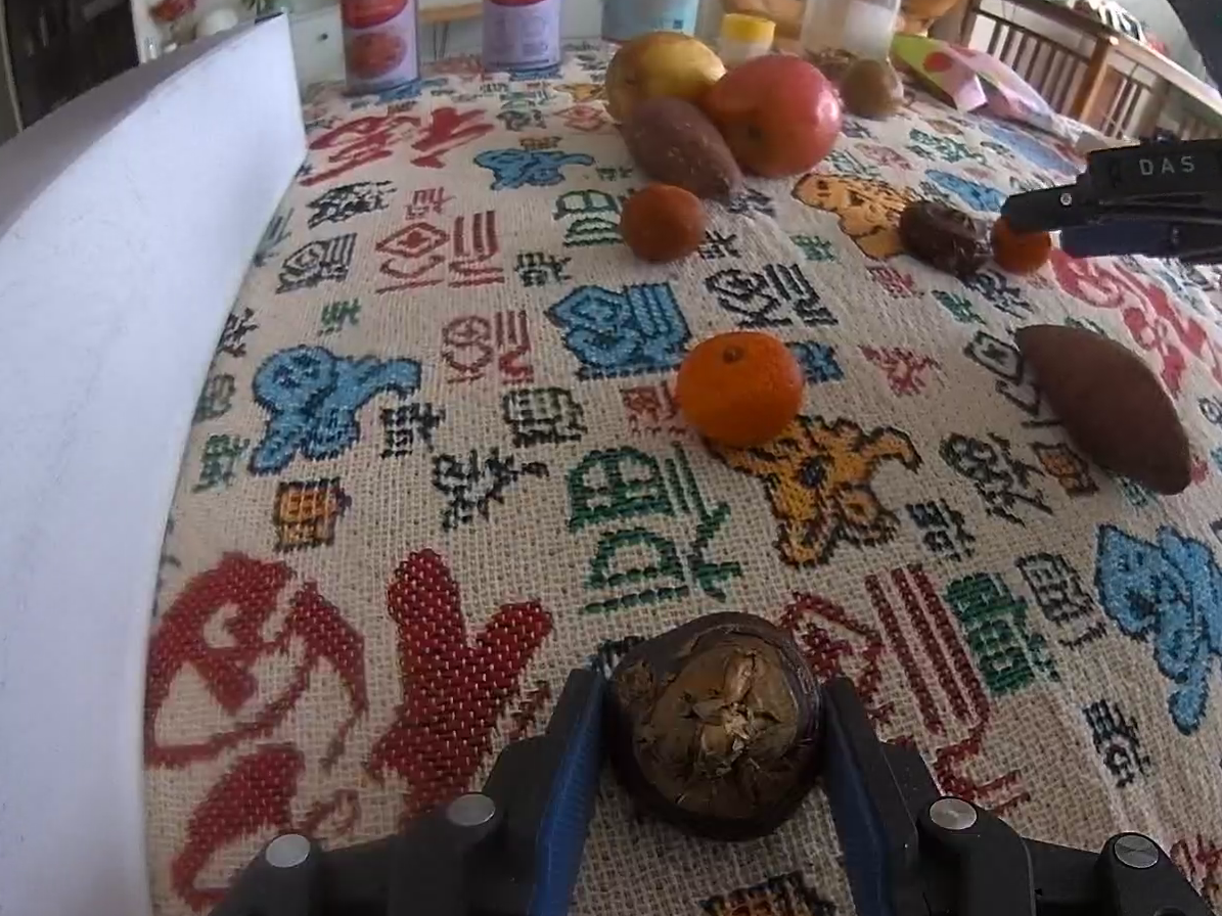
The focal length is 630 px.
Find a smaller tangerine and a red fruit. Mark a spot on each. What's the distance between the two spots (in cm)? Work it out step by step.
Smaller tangerine: pixel (740, 386), depth ≈ 15.6 cm
Red fruit: pixel (779, 115), depth ≈ 24.4 cm
Gap in the image plane ≈ 15.8 cm
Depth gap = 24.4 - 15.6 = 8.8 cm
Straight-line distance = sqrt(gap in the image plane^2 + depth gap^2) = sqrt(15.8^2 + 8.8^2) = 18.1 cm
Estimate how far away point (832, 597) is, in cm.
14.8
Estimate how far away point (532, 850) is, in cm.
6.9
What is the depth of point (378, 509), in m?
0.15
